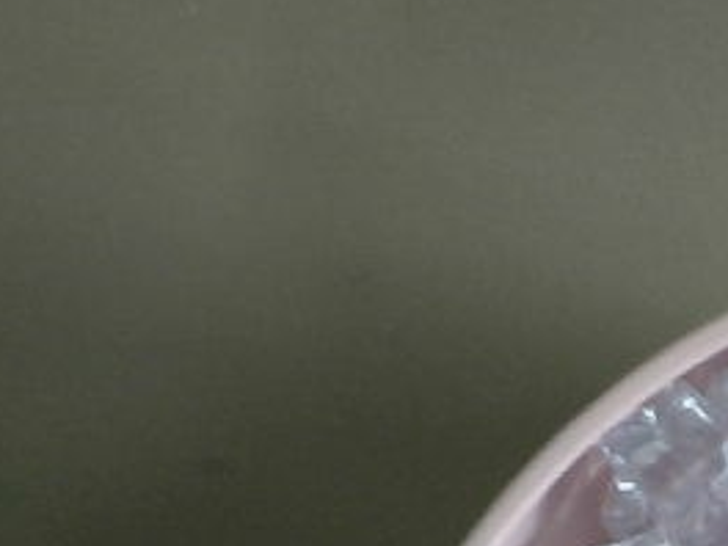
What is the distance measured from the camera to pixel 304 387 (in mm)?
271

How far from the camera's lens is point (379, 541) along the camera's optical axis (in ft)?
0.889

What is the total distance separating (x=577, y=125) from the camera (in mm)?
258

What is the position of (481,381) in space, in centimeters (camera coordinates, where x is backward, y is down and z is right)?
(-26.5, 2.3, 2.4)

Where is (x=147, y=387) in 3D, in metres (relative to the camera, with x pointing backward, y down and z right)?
(-0.276, 0.023, -0.044)

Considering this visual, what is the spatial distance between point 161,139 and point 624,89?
0.096 m

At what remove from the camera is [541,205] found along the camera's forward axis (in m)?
0.261

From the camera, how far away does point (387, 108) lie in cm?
26.3

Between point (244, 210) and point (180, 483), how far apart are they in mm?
58

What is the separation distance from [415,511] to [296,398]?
3.4 cm

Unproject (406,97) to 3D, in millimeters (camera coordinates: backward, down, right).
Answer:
(-263, -36, 9)

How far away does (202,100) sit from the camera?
269 mm

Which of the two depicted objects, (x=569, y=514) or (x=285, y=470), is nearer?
(x=569, y=514)

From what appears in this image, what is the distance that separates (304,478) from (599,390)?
6.4 cm

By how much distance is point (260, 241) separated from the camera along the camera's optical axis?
27.0cm

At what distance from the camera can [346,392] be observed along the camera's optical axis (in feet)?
0.884

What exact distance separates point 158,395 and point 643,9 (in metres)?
0.128

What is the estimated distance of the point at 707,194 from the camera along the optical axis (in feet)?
0.838

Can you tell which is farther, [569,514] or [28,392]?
[28,392]

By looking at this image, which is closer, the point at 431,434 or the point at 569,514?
the point at 569,514

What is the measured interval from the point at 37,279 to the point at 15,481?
4.2 cm
